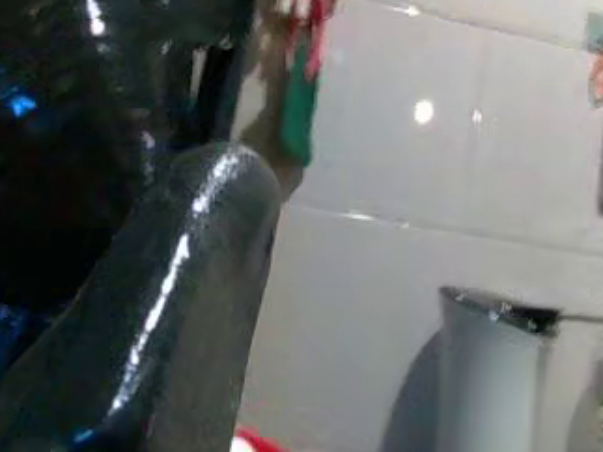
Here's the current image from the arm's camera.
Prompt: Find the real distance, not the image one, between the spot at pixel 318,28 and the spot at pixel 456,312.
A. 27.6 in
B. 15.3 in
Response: B.

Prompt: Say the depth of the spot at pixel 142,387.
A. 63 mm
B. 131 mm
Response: A.

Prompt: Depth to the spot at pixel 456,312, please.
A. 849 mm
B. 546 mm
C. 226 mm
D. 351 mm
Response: A.

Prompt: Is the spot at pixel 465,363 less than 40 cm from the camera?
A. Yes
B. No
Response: B.

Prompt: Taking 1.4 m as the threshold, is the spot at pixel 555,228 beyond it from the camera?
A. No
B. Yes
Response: A.

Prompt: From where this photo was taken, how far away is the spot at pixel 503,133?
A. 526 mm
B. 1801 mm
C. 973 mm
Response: C.

